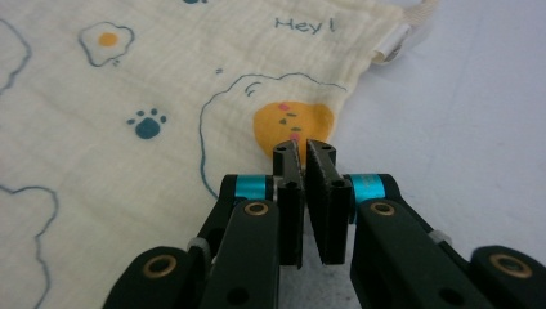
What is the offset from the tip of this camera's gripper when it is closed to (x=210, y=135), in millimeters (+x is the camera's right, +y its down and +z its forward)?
(-36, -14, 9)

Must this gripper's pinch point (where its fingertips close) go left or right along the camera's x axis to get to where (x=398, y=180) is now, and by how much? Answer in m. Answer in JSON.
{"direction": "right", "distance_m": 0.042}

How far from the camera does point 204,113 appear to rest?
126 millimetres

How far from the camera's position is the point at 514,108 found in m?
0.131

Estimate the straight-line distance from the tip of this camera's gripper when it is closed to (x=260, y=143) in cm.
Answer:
1.9

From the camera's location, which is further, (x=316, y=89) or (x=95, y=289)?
(x=316, y=89)

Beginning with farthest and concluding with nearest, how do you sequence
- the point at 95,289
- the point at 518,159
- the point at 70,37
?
the point at 70,37, the point at 518,159, the point at 95,289

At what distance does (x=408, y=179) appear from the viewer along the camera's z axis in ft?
0.374

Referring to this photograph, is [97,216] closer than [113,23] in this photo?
Yes

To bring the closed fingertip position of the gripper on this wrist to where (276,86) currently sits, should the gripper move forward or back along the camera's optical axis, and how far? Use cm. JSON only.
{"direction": "forward", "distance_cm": 2.2}

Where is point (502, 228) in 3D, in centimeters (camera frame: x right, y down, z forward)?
(8.8, 2.8, 10.6)

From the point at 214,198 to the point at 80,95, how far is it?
0.273 feet

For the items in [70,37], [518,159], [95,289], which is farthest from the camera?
[70,37]

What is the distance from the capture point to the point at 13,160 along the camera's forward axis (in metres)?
0.115

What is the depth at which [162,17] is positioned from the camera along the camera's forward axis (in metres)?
0.155

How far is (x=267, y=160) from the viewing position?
11.4cm

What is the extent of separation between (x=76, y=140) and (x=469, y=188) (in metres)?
0.165

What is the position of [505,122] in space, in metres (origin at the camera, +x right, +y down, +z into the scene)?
(0.107, -0.014, 0.128)

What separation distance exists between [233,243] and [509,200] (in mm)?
115

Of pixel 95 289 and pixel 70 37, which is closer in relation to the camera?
pixel 95 289

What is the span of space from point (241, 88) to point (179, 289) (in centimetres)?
10.1

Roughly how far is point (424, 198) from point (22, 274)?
0.149m

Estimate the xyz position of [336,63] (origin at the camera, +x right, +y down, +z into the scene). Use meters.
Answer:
(0.032, -0.046, 0.141)

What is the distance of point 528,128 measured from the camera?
0.126 metres

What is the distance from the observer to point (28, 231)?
0.102m

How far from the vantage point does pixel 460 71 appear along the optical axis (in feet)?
0.463

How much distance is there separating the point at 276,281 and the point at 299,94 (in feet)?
0.319
